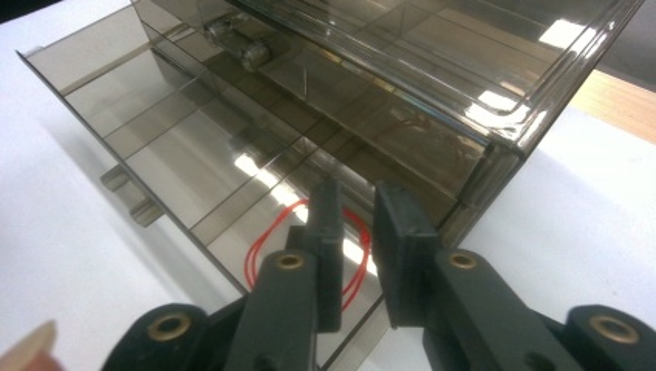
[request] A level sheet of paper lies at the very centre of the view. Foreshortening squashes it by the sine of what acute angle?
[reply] 57°.
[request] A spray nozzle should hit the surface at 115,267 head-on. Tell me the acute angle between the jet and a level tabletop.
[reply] 90°.
